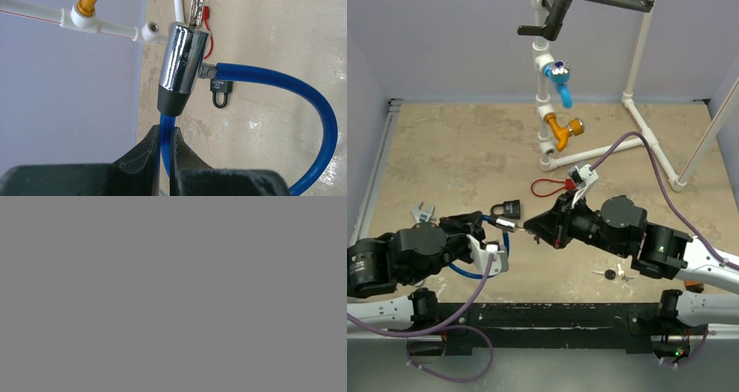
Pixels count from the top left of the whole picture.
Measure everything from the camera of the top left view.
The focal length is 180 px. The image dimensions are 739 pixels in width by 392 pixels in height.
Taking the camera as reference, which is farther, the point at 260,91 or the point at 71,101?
the point at 71,101

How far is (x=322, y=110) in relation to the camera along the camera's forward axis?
13.4 centimetres

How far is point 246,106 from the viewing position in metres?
0.391

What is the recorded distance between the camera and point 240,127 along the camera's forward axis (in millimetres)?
402

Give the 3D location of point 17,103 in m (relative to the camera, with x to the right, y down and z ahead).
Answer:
(-0.507, 0.013, 0.557)

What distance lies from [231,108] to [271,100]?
0.309ft

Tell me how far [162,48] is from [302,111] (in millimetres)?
479

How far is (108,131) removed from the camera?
2.495ft

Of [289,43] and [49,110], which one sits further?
[49,110]

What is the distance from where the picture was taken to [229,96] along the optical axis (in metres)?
0.424

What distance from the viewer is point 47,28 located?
56.9 cm

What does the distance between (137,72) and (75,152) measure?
416 millimetres

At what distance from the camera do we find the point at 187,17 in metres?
0.537

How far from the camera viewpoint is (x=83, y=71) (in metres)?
0.659

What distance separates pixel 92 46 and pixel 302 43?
655mm

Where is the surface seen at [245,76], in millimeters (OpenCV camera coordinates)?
(46, -15, 117)

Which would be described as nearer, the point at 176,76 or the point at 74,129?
the point at 176,76

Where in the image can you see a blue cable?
(286, 81)
